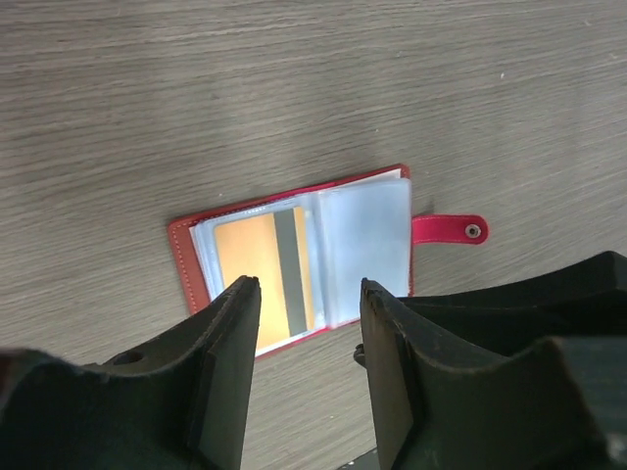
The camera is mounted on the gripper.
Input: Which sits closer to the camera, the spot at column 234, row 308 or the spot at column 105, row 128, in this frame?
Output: spot at column 234, row 308
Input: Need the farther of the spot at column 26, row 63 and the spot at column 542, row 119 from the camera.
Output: spot at column 542, row 119
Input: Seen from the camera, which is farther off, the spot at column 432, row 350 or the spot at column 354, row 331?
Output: spot at column 354, row 331
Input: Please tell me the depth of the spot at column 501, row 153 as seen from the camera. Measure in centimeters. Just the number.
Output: 29.7
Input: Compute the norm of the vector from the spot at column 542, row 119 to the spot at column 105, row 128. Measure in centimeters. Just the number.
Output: 31.2
